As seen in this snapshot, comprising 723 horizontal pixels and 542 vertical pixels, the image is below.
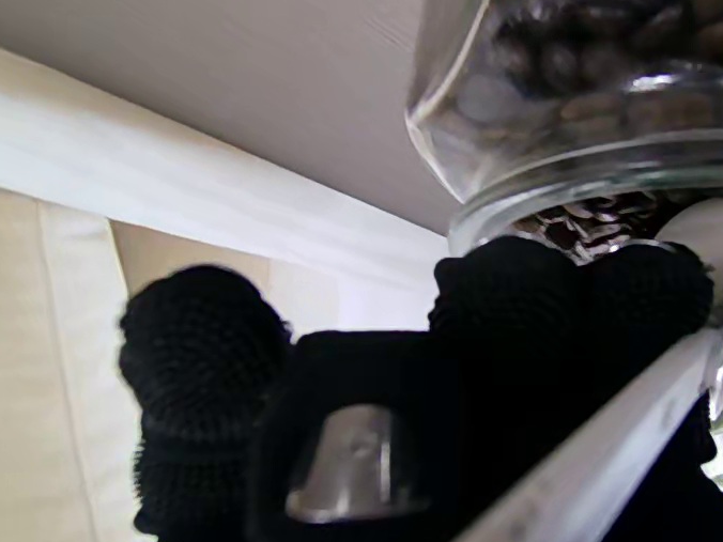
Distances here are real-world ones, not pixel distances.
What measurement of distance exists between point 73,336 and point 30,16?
0.494ft

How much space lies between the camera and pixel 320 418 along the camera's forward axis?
0.061 metres

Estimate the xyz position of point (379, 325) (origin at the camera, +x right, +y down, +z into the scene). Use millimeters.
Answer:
(15, 41, 444)

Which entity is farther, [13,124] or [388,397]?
[13,124]

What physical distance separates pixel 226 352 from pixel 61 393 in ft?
0.937

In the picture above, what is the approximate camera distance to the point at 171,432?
2.95 inches

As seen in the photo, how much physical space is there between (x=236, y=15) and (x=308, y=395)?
238 millimetres

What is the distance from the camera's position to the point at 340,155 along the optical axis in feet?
1.226

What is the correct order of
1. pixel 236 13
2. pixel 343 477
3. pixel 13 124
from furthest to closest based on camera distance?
pixel 13 124, pixel 236 13, pixel 343 477

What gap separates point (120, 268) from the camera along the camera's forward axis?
13.65 inches

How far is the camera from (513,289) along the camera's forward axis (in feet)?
0.230

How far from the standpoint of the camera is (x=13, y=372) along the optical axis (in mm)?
310

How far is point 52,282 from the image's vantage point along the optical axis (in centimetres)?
32.8

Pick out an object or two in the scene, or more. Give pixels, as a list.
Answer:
- white scoop (721, 230)

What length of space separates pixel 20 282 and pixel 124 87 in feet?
0.363

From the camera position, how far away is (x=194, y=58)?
0.982 ft

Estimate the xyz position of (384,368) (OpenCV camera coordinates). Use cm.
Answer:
(0.3, 1.1, 6.4)

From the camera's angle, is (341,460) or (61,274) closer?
(341,460)
